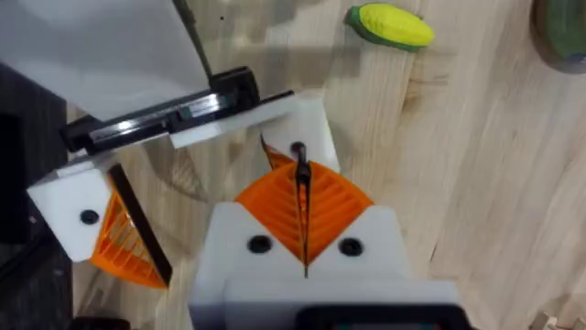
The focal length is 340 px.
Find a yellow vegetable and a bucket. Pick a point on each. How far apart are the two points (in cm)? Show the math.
Yellow vegetable: at (389, 26), depth ≈ 32.6 cm
Bucket: at (563, 33), depth ≈ 32.7 cm
Offset in the image plane ≈ 17.1 cm
Depth offset = 32.7 - 32.6 = 0.1 cm
Total distance = sqrt(offset in the image plane^2 + depth offset^2) = sqrt(17.1^2 + 0.1^2) = 17.1 cm
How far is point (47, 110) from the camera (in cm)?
116.9
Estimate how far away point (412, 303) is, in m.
0.096
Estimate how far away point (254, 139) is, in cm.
37.7
